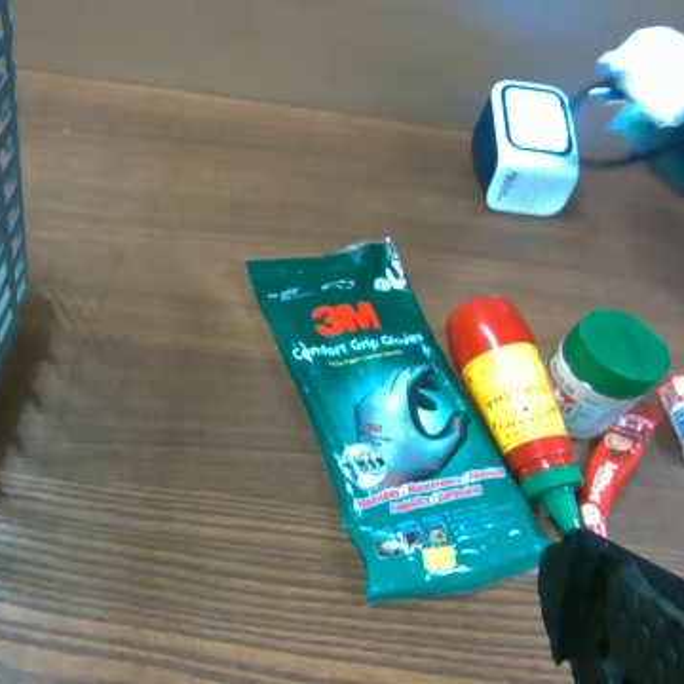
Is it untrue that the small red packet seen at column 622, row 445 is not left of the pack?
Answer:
no
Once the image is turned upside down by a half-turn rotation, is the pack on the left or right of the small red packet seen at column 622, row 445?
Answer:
right
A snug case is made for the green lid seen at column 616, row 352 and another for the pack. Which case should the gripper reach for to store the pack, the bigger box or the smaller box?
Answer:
the bigger box
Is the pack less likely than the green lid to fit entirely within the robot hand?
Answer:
yes
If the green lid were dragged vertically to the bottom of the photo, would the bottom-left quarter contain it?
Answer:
no
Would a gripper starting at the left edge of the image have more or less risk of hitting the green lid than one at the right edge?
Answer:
less
